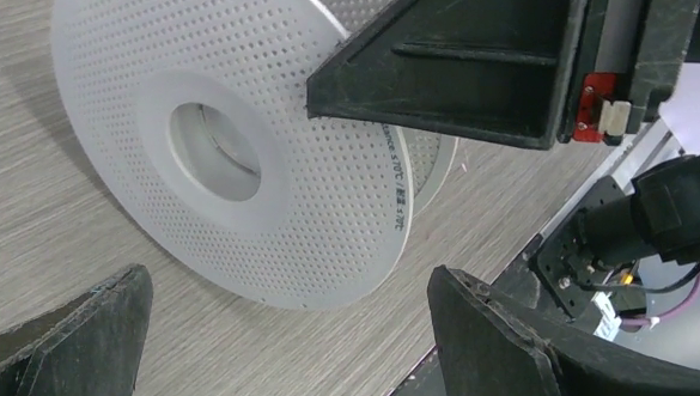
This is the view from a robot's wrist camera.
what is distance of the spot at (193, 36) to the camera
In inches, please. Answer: approx. 7.5 inches
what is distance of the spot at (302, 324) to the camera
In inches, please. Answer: approx. 13.9 inches
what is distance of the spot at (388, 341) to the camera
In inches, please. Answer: approx. 15.2 inches
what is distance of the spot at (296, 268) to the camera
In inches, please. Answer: approx. 9.9 inches
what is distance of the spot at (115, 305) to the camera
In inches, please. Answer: approx. 4.4 inches
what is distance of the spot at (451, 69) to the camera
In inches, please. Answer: approx. 6.2 inches
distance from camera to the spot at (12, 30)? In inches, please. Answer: approx. 12.4 inches
